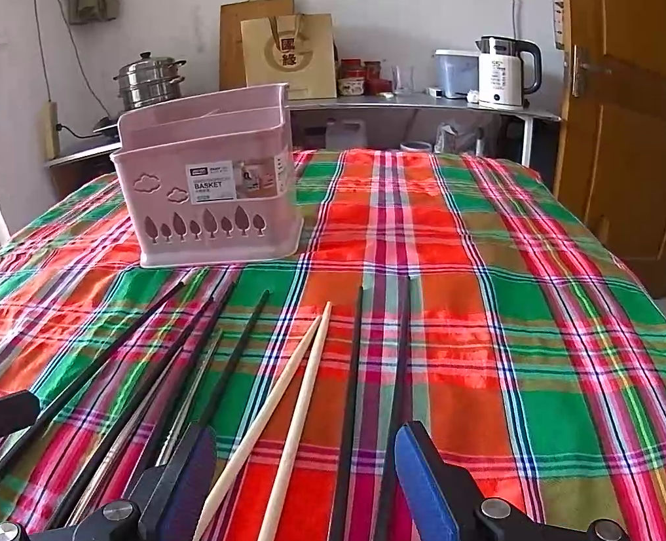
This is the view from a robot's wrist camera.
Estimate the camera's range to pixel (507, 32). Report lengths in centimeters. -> 133.5 cm.
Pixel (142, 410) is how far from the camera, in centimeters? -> 19.4 cm.
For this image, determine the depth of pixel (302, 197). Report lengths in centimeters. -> 45.6 cm.
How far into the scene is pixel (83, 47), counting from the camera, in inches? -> 53.0 in.
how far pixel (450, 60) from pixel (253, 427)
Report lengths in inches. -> 56.5 in.
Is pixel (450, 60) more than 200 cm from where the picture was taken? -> No.
